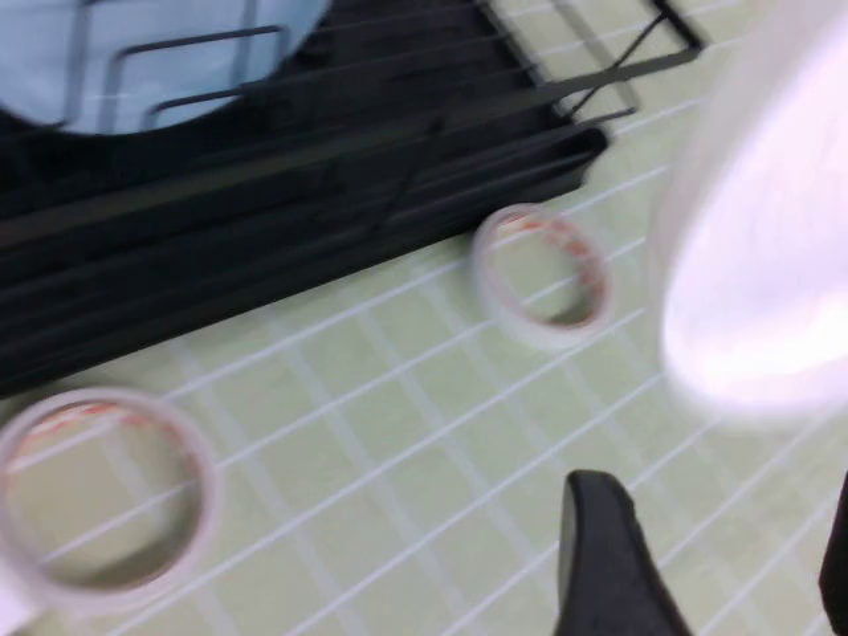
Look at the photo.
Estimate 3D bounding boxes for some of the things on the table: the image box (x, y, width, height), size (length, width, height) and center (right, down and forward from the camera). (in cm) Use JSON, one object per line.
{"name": "white tape roll", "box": [472, 204, 140, 146], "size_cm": [9.2, 9.1, 1.8], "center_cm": [6.9, -2.3, 48.6]}

